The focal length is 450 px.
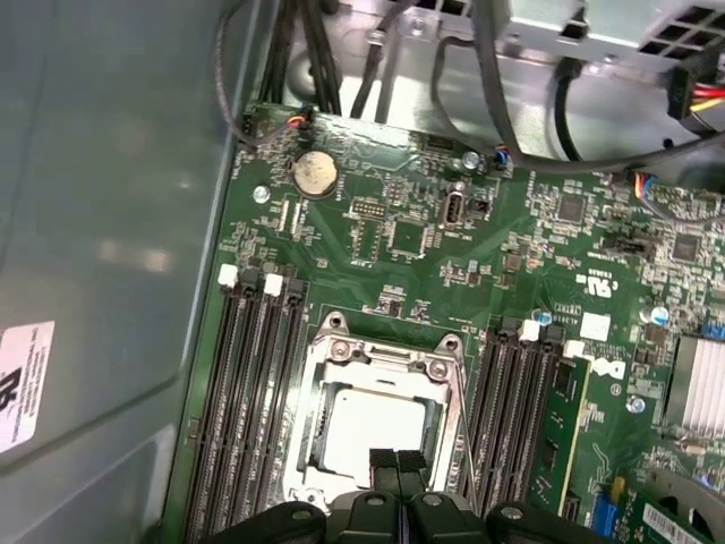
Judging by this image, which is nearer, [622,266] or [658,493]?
[658,493]

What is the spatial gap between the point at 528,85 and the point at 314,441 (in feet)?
0.68

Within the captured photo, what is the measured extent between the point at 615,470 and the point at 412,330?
119 millimetres

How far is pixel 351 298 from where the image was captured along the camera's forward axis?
0.21 m

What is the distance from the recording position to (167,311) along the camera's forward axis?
0.18 metres

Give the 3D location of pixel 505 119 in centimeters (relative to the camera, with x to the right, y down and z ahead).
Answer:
(5.5, -6.0, 16.9)

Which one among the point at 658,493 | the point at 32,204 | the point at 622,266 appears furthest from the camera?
the point at 622,266

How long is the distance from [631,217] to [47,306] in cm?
23.5

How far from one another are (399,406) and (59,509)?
0.427ft

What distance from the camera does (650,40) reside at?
8.22 inches

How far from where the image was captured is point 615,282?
0.21 metres

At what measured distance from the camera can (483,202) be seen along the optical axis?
8.11 inches

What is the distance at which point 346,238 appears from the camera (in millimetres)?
213

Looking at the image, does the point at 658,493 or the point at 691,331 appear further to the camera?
the point at 691,331

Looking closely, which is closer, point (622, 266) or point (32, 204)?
point (32, 204)

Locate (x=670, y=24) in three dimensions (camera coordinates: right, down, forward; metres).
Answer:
(0.137, -0.112, 0.196)

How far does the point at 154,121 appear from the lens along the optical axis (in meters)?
0.14

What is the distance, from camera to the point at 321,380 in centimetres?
21.0

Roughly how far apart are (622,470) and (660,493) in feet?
0.11

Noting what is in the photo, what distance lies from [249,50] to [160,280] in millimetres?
116

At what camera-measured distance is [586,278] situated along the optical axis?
8.41 inches

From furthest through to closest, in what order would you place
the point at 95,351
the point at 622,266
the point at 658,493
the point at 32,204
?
the point at 622,266 > the point at 658,493 > the point at 95,351 > the point at 32,204

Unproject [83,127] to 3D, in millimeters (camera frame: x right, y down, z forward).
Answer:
(-67, -37, 108)
